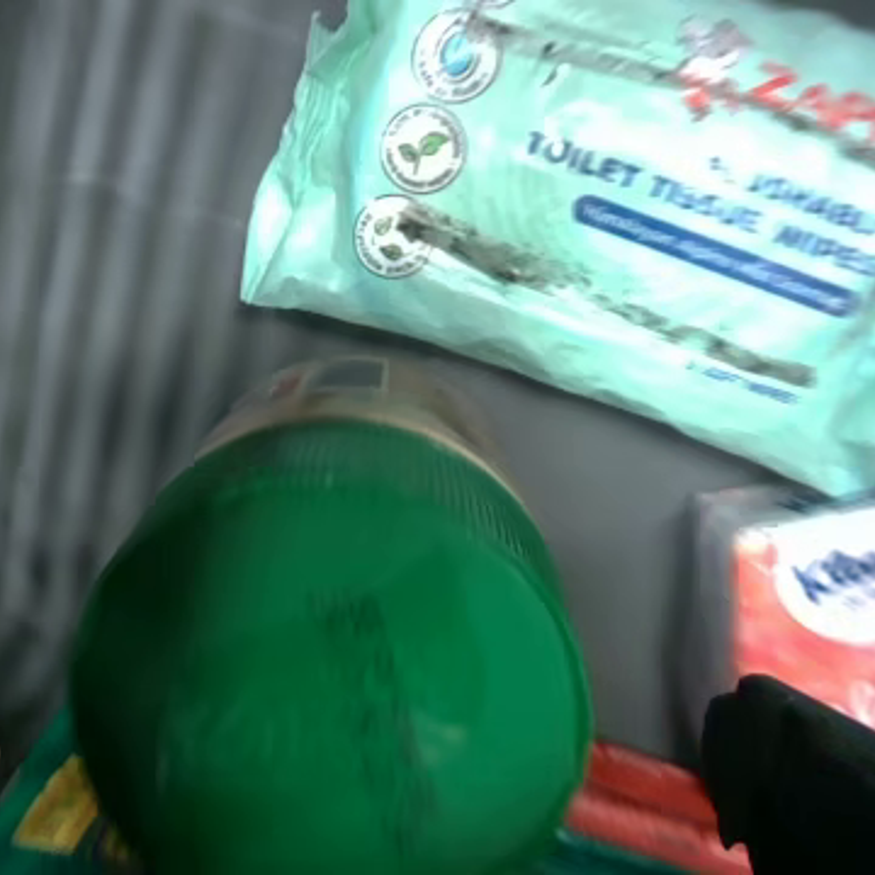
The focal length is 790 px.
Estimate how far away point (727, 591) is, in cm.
15.6
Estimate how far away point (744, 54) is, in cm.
12.4
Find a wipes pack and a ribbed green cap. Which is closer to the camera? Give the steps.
Wipes pack: pixel (628, 193), depth ≈ 12.9 cm
Ribbed green cap: pixel (331, 684), depth ≈ 9.3 cm
Comparison: 9.3 < 12.9
Closer: ribbed green cap
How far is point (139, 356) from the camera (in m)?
0.171
